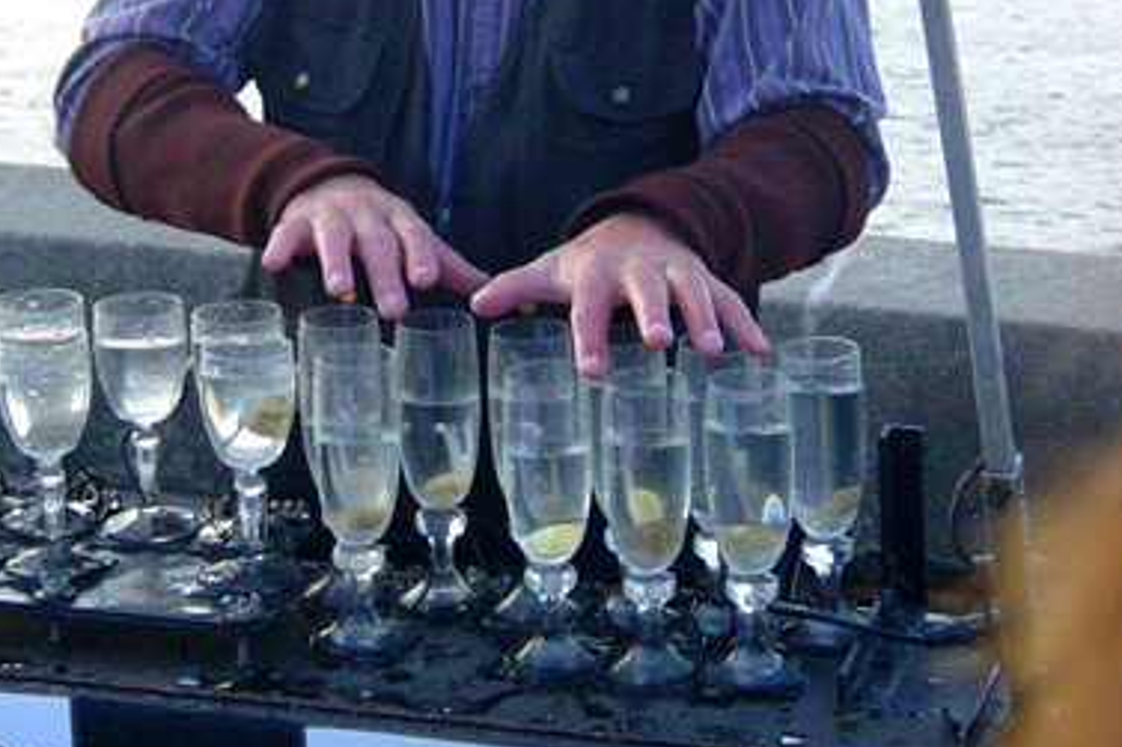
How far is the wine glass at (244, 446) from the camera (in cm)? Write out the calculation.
Edge pixels: (244, 299), (246, 595)
Physical size ≈ 29.3 cm
Apparent size = √((246 - 244)² + (595 - 299)²) = 296 px
Focal length ≈ 2530 px
Depth = focal length · physical size / apparent size = 2530 · 29.3 / 296 = 250.4 cm
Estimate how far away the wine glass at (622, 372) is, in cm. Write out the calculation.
Edge pixels: (641, 342), (602, 613)
Physical size ≈ 25.7 cm
Apparent size = √((641 - 602)² + (613 - 342)²) = 274 px
Depth = focal length · physical size / apparent size = 2530 · 25.7 / 274 = 237.3 cm
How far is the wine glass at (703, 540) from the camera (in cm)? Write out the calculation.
Edge pixels: (710, 358), (710, 642)
Physical size ≈ 26.5 cm
Apparent size = 642 - 358 = 284 px
Depth = focal length · physical size / apparent size = 2530 · 26.5 / 284 = 236.1 cm
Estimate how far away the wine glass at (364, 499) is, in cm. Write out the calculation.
Edge pixels: (352, 343), (362, 658)
Physical size ≈ 29.7 cm
Apparent size = √((362 - 352)² + (658 - 343)²) = 315 px
Depth = focal length · physical size / apparent size = 2530 · 29.7 / 315 = 238.5 cm
